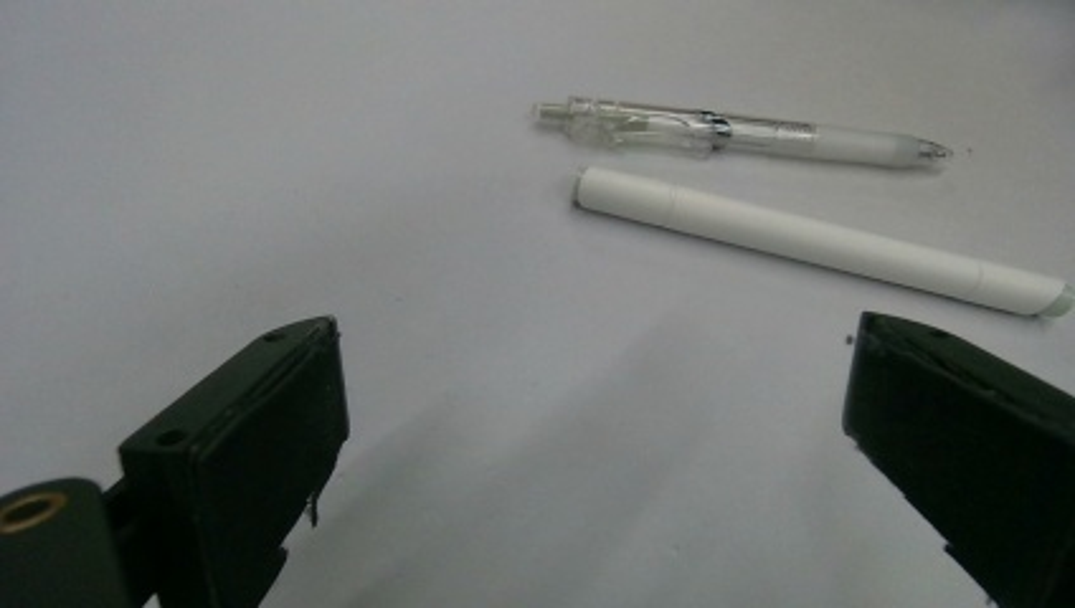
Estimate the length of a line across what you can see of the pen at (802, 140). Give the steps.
Real size ≈ 15.2 cm
Opposite edges: (532, 117), (952, 153)
Size in pixels = sqrt((952 - 532)^2 + (153 - 117)^2) = 422 px
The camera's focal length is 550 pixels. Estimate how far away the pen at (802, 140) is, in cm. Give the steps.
Depth = focal length * real size / size in pixels = 550 * 15.2 / 422 = 19.8 cm
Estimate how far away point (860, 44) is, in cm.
24.4
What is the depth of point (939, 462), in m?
0.072
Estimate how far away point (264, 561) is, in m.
0.069
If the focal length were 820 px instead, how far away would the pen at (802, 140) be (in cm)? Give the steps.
Depth = focal length * real size / size in pixels = 820 * 15.2 / 422 = 29.5 cm
